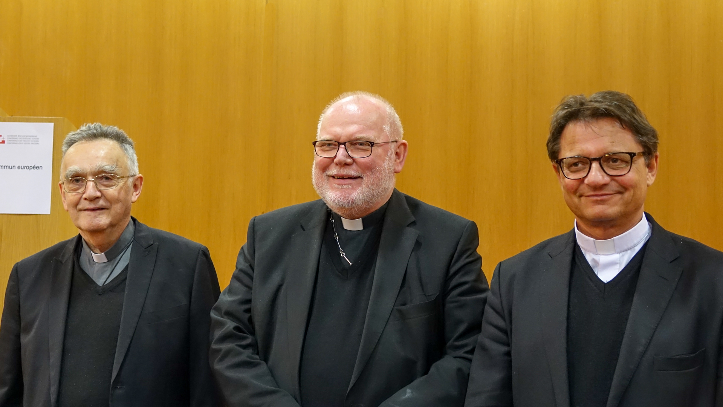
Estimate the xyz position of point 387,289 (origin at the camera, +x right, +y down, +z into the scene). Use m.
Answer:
(0.10, 0.33, 2.26)

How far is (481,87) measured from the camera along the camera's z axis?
12.6 ft

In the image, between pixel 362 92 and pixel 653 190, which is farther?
pixel 653 190

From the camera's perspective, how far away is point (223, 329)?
231 centimetres

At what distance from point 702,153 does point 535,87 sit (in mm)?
1106

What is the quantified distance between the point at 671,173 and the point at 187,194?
123 inches

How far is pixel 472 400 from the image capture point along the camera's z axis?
6.60 ft

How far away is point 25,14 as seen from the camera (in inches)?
157

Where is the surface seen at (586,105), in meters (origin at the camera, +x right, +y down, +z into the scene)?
(0.77, -0.34, 2.01)

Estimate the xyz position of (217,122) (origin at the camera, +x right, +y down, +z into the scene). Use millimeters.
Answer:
(-965, -543, 3912)

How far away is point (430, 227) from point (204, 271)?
104 cm

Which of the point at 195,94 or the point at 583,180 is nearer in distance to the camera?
the point at 583,180

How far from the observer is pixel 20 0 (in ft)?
13.1

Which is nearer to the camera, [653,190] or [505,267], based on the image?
[505,267]

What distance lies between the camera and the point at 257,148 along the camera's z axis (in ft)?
12.8

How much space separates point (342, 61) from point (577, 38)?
1.53m

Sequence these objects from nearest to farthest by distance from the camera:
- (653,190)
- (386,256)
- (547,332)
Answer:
(547,332), (386,256), (653,190)

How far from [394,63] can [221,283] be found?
6.16 feet

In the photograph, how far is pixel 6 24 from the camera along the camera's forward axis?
398cm

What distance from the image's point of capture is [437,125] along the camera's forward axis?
12.6 ft

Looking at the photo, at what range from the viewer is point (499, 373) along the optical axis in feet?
6.63

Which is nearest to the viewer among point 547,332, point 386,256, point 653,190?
point 547,332

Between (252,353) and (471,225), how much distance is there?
1014mm
